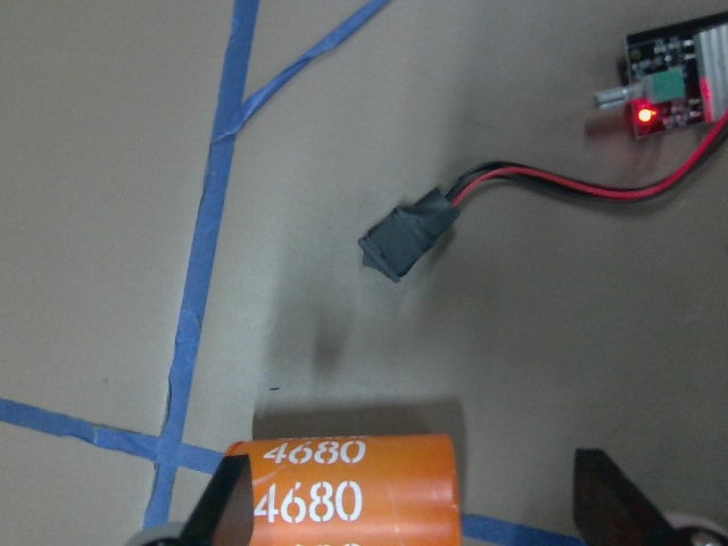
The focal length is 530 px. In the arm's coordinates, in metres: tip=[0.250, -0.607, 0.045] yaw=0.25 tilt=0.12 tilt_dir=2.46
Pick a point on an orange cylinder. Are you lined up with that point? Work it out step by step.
Orange cylinder: at (342, 489)
Where the gripper would land: (408, 443)
Error right in the picture: about -0.022 m
Error up in the picture: about -0.012 m
Picture right, in the arm's axes = (cos(yaw), sin(yaw)) = (cos(0.25), sin(0.25)) = (0.969, 0.247)
Picture up, in the arm's axes = (-sin(yaw), cos(yaw)) = (-0.247, 0.969)
Move = error right * picture right + error up * picture up = -0.022 * (0.969, 0.247) + (-0.012) * (-0.247, 0.969) = (-0.018, -0.017) m
Goal = tip + move = (0.250, -0.607) + (-0.018, -0.017) = (0.232, -0.624) m
Distance to move = sqrt((-0.018)^2 + (-0.017)^2) = 0.025 m
Lined up (within 0.02 m)? 0.025 >= 0.02, so no
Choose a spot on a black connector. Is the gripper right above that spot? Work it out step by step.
Black connector: at (398, 241)
Where the gripper would land: (408, 443)
Error right in the picture: about -0.003 m
Error up in the picture: about 0.069 m
Picture right, in the arm's axes = (cos(yaw), sin(yaw)) = (cos(0.25), sin(0.25)) = (0.969, 0.247)
Picture up, in the arm's axes = (-sin(yaw), cos(yaw)) = (-0.247, 0.969)
Move = error right * picture right + error up * picture up = -0.003 * (0.969, 0.247) + 0.069 * (-0.247, 0.969) = (-0.020, 0.066) m
Goal = tip + move = (0.250, -0.607) + (-0.020, 0.066) = (0.230, -0.541) m
Distance to move = sqrt((-0.020)^2 + 0.066^2) = 0.069 m
Lined up (within 0.02 m)? 0.069 >= 0.02, so no
